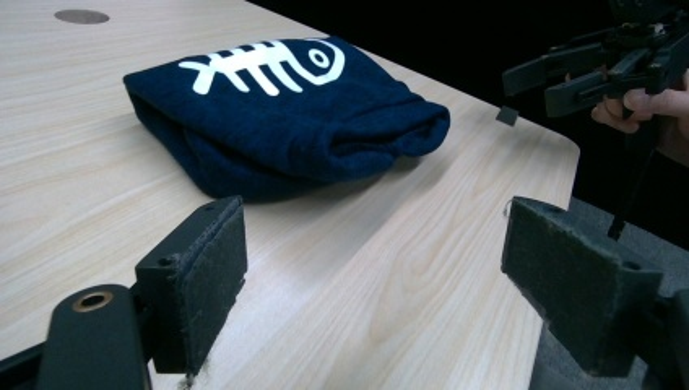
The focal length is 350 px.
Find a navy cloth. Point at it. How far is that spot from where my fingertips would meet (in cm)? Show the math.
Where the fingertips would meet: pixel (374, 218), depth ≈ 11.4 cm
Navy cloth: pixel (280, 117), depth ≈ 21.5 cm
Forward = object depth − fingertip depth = 21.5 − 11.4 = 10.1 cm
Right of the fingertips ≈ -4.9 cm
Down from the fingertips ≈ -5.5 cm
Distance = √(forward² + right² + down²) = √(10.1² + (-4.9)² + (-5.5)²) = 12.5 cm
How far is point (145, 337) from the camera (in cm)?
6.3
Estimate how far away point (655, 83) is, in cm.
24.7
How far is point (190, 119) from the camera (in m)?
0.203
